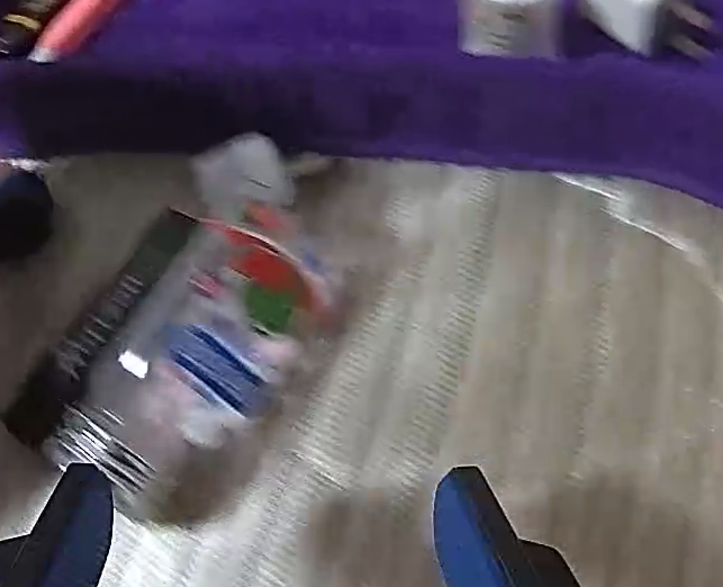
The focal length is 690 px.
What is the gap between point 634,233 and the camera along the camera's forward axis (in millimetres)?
178

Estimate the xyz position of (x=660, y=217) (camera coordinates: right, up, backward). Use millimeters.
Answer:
(84, 21, -179)

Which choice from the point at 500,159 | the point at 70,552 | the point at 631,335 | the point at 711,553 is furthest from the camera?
the point at 500,159

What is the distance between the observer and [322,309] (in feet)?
0.555

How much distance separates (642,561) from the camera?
0.448 feet

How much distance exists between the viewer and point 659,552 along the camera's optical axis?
0.137 meters

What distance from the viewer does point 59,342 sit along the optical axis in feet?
0.582

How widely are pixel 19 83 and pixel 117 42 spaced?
6.0 cm

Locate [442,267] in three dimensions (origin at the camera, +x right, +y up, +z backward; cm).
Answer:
(2.2, 0.7, -18.3)

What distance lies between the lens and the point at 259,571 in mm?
149

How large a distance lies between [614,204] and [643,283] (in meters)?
0.026

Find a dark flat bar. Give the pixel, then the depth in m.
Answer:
(101, 312), 0.181 m

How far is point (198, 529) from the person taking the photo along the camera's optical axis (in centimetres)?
15.6

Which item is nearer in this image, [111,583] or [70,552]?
[70,552]

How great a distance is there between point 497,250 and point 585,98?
0.047 metres

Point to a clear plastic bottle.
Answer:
[205, 335]

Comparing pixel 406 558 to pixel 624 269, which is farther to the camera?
pixel 624 269

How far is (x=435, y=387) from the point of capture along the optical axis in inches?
6.54

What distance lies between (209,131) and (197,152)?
1.3cm
